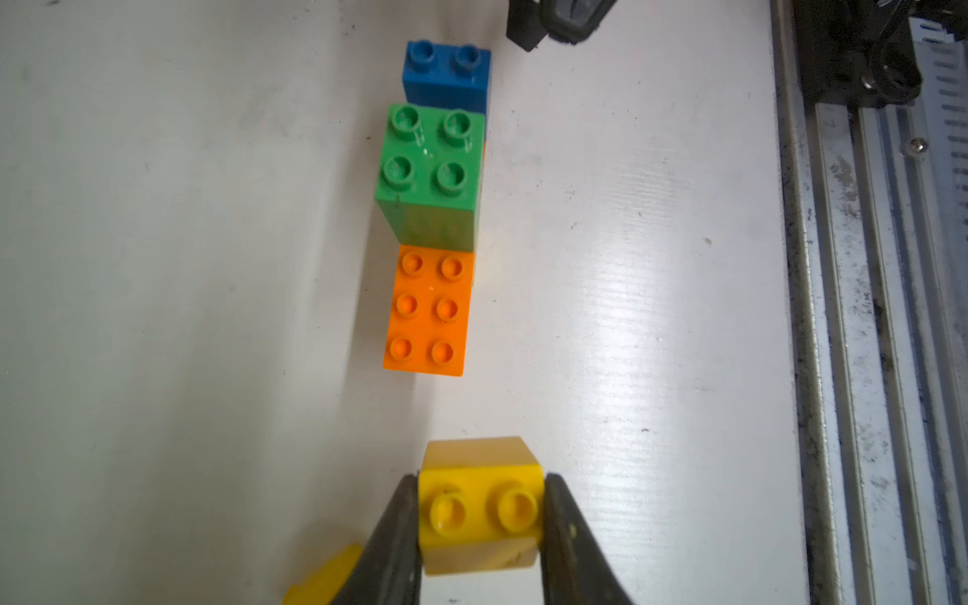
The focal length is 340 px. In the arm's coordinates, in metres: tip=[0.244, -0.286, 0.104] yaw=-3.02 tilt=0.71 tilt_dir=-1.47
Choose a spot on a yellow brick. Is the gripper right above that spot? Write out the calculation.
Yellow brick: at (482, 477)
Spot straight below the gripper: (483, 492)
Error right in the image ≈ 0.000 m
Error up in the image ≈ 0.006 m
Image right, in the arm's axes = (cos(yaw), sin(yaw)) = (cos(-3.02), sin(-3.02)) = (-0.993, -0.121)
Image up, in the arm's axes = (-sin(yaw), cos(yaw)) = (0.121, -0.993)
Move = error right * image right + error up * image up = 0.000 * (-0.993, -0.121) + 0.006 * (0.121, -0.993) = (0.001, -0.006) m
New position = tip + move = (0.244, -0.286) + (0.001, -0.006) = (0.245, -0.292) m
Length of the move = sqrt(0.001^2 + (-0.006)^2) = 0.006 m
Lined up (within 0.02 m)? 0.006 < 0.02, so yes
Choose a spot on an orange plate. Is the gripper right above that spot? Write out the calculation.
Orange plate: at (435, 274)
Spot straight below the gripper: (483, 492)
Error right in the image ≈ -0.018 m
Error up in the image ≈ 0.069 m
Image right, in the arm's axes = (cos(yaw), sin(yaw)) = (cos(-3.02), sin(-3.02)) = (-0.993, -0.121)
Image up, in the arm's axes = (-sin(yaw), cos(yaw)) = (0.121, -0.993)
Move = error right * image right + error up * image up = -0.018 * (-0.993, -0.121) + 0.069 * (0.121, -0.993) = (0.026, -0.066) m
New position = tip + move = (0.244, -0.286) + (0.026, -0.066) = (0.270, -0.352) m
Length of the move = sqrt(0.026^2 + (-0.066)^2) = 0.071 m
Lined up (within 0.02 m)? 0.071 >= 0.02, so no
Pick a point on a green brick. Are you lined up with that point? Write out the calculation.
Green brick: at (431, 160)
Spot straight below the gripper: (483, 492)
Error right in the image ≈ -0.015 m
Error up in the image ≈ 0.090 m
Image right, in the arm's axes = (cos(yaw), sin(yaw)) = (cos(-3.02), sin(-3.02)) = (-0.993, -0.121)
Image up, in the arm's axes = (-sin(yaw), cos(yaw)) = (0.121, -0.993)
Move = error right * image right + error up * image up = -0.015 * (-0.993, -0.121) + 0.090 * (0.121, -0.993) = (0.026, -0.088) m
New position = tip + move = (0.244, -0.286) + (0.026, -0.088) = (0.270, -0.374) m
Length of the move = sqrt(0.026^2 + (-0.088)^2) = 0.092 m
Lined up (within 0.02 m)? 0.092 >= 0.02, so no
